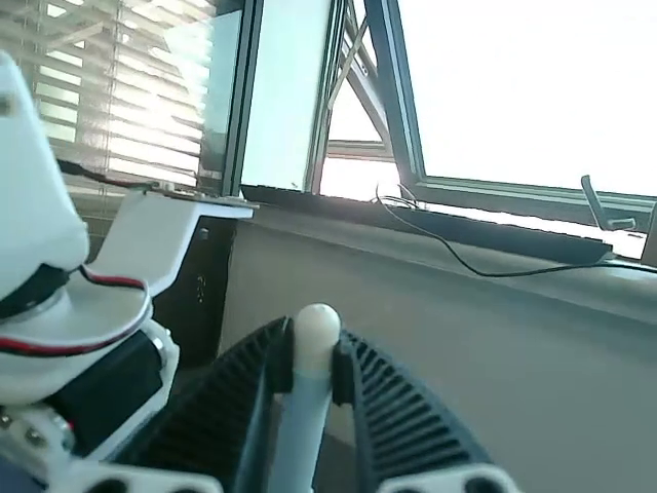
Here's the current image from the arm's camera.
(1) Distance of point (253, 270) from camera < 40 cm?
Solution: no
